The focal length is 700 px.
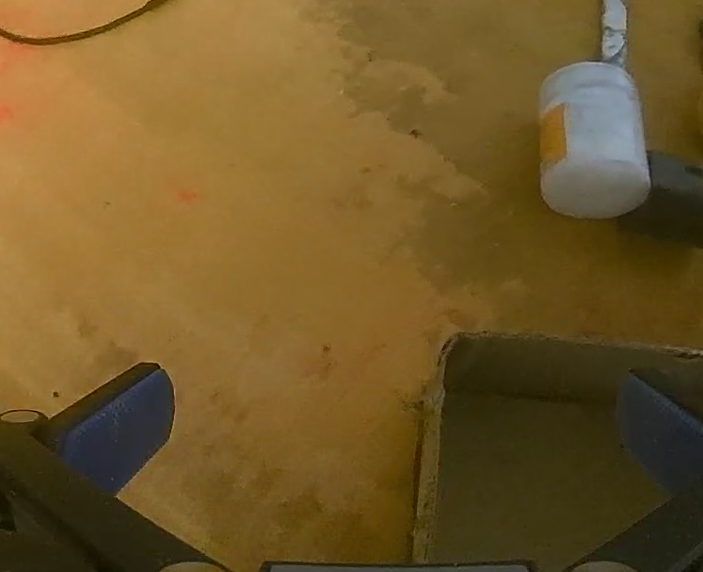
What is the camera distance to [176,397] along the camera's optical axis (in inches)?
11.67

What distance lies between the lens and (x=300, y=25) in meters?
0.384

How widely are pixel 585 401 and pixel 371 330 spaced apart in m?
0.101

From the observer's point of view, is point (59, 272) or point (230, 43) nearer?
point (59, 272)

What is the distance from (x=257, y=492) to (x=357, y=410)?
5.6cm

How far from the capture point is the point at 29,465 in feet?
0.279

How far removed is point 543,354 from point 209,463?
5.68 inches

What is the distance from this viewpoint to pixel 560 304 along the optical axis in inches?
12.83

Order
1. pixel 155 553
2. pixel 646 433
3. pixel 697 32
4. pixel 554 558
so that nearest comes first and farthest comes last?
pixel 155 553, pixel 646 433, pixel 554 558, pixel 697 32

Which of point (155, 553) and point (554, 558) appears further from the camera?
point (554, 558)

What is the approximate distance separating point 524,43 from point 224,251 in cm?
21.7

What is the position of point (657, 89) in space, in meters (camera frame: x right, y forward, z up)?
(0.186, 0.386, 0.117)

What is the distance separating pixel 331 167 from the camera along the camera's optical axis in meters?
0.348

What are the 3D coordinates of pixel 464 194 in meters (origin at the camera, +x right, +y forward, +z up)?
(0.057, 0.347, 0.046)

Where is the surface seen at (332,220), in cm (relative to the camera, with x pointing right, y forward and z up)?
(-0.9, 33.6, 3.1)

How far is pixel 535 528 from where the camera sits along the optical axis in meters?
0.279

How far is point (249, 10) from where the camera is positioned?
1.268 ft

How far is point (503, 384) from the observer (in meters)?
0.284

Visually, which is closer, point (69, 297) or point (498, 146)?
point (69, 297)

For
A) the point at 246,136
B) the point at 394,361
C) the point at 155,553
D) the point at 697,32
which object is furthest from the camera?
the point at 697,32

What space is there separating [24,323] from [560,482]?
0.251 m

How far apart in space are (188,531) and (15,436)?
200mm

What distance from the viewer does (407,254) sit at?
331 mm
